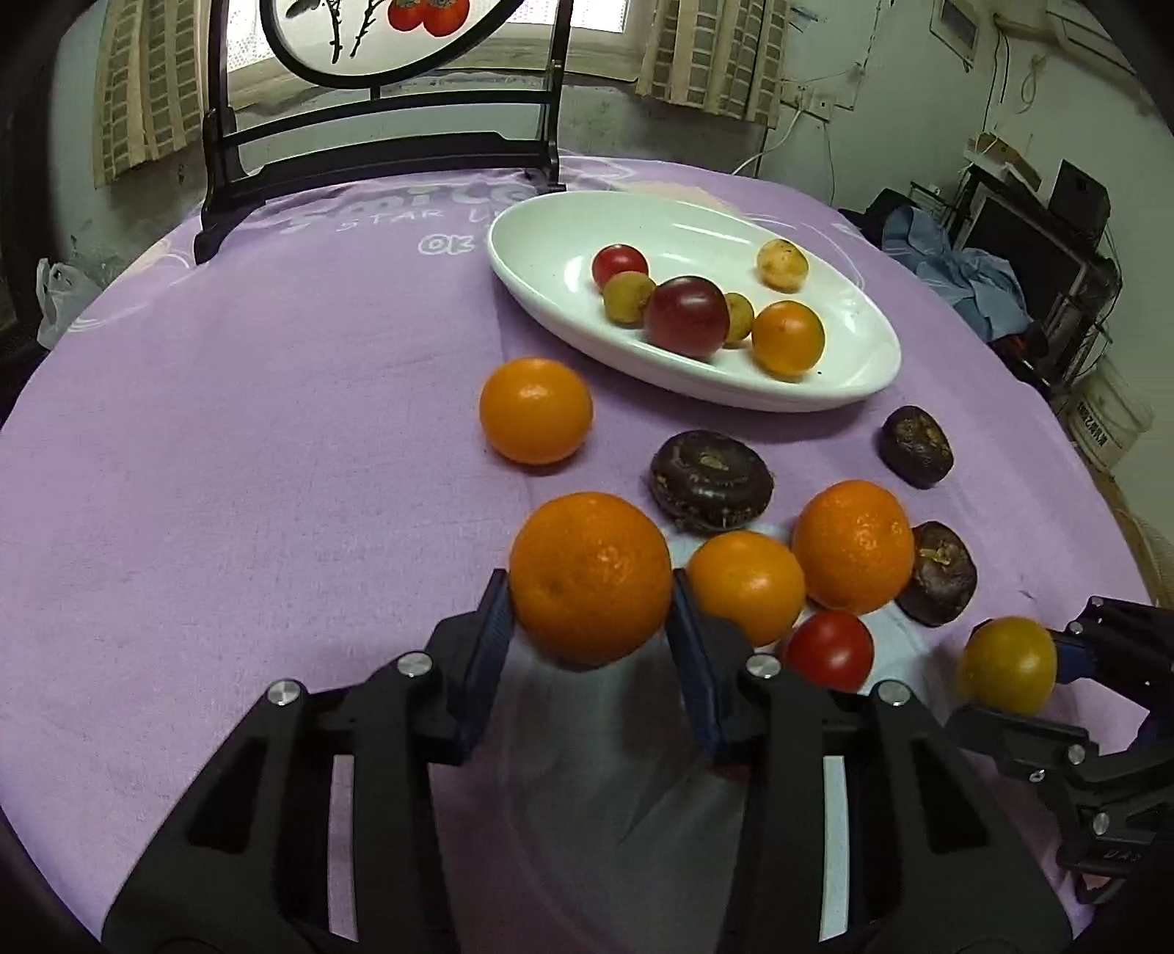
**Question:** Would cropping away the right half of the photo leave the red cherry tomato at (829,650) in it?
**Answer:** no

**Question:** Someone directly behind the camera, looking where it looks, wants to face the red cherry tomato at (829,650). Should they turn right or left?
**Answer:** right

**Question:** Which side of the orange tomato at (743,577), right or left from the camera's view, can a gripper come in from sideways with no risk of bumping the small orange at (536,405)?
**Answer:** right

**Question:** If you pan a magnifier upward starting at the photo's bottom edge, which of the small orange at (536,405) or the red cherry tomato at (829,650) does it pass over first?
**Answer:** the red cherry tomato

